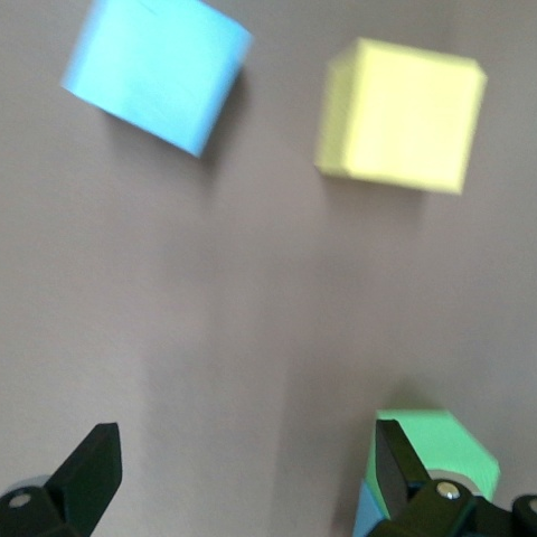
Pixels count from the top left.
1. Would moving the gripper right in the camera's view bring it closer to the light blue block at column 156, row 62?
no
2. To give the light blue block at column 156, row 62 more sideways clearance from the yellow block at column 402, row 105, which way should the light blue block at column 156, row 62 be slid in the image, right or left?
left
3. Someone ordered these by distance from the lens, farthest first: the green block at column 444, row 446, then the light blue block at column 156, row 62. Is that wrong or correct?
correct
4. Suppose the green block at column 444, row 446 were placed in the light blue block at column 156, row 62's spot. Would it appear smaller in the camera image than it does now?
no
